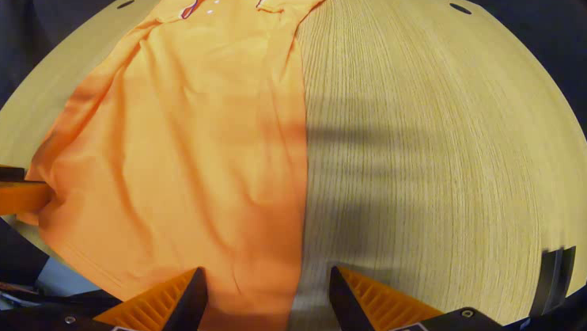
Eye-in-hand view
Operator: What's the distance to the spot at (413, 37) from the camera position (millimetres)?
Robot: Around 259 millimetres.
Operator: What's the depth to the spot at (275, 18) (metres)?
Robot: 0.276 metres from the camera.
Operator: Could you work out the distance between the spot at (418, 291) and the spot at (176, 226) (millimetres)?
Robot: My estimate is 159 millimetres.
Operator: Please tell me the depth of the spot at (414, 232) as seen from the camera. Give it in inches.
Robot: Close to 5.7 inches.
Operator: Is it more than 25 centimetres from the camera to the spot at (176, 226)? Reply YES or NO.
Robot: NO
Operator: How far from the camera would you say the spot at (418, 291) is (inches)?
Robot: The camera is 4.9 inches from the spot at (418, 291).
